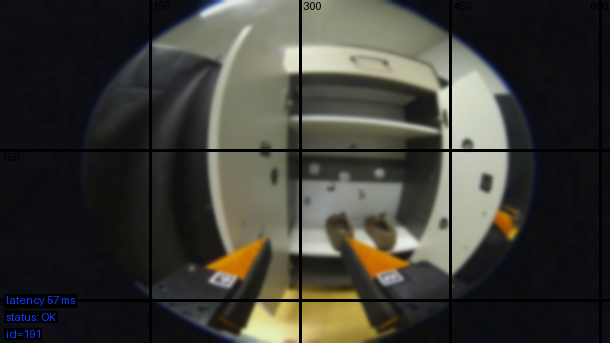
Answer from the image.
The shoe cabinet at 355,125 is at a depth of 40 centimetres.
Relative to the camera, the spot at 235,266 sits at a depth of 8 centimetres.
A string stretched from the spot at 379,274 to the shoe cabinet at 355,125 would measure 42 centimetres.
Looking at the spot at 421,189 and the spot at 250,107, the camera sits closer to the spot at 250,107.
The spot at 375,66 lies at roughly 30 centimetres from the camera.
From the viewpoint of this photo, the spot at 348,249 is 12 centimetres away.
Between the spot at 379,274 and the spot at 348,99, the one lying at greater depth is the spot at 348,99.
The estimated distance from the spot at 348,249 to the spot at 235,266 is 10 centimetres.
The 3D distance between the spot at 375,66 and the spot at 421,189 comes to 50 centimetres.
